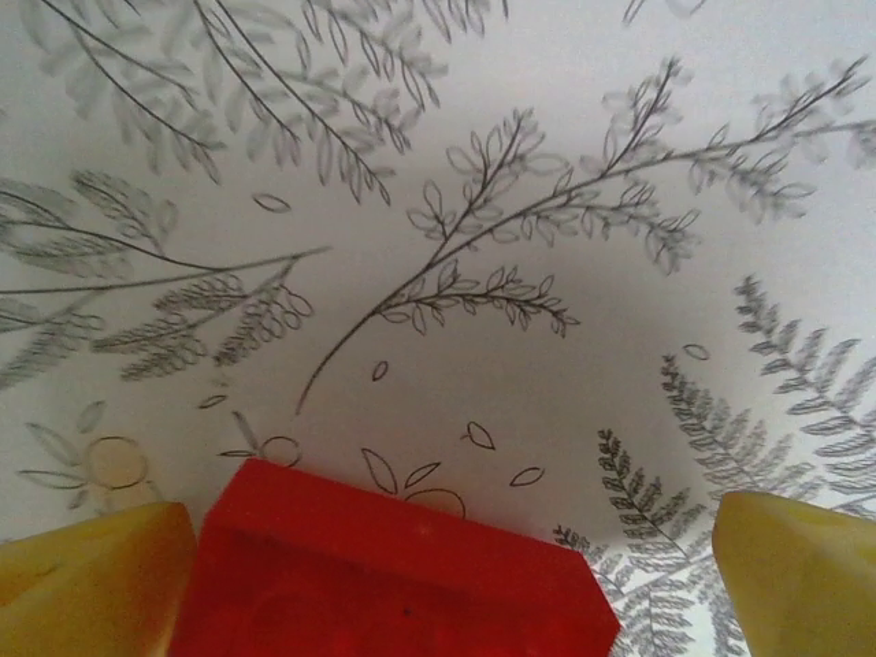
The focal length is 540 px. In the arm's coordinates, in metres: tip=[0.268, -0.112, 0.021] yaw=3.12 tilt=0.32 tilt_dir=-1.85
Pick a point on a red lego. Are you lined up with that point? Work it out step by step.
Red lego: pixel (315, 567)
Going straight down, the gripper lands at: (452, 524)
Error right in the picture ≈ -0.022 m
Error up in the picture ≈ 0.003 m
Picture right, in the arm's axes = (cos(yaw), sin(yaw)) = (cos(3.12), sin(3.12)) = (-1.000, 0.022)
Picture up, in the arm's axes = (-sin(yaw), cos(yaw)) = (-0.022, -1.000)
Move = error right × picture right + error up × picture up = -0.022 × (-1.000, 0.022) + 0.003 × (-0.022, -1.000) = (0.022, -0.003) m
New position = tip + move = (0.268, -0.112) + (0.022, -0.003) = (0.290, -0.115) m
Length of the move = √(0.022² + (-0.003)²) = 0.022 m
Lined up (within 0.02 m)? 0.022 ≥ 0.02, so no
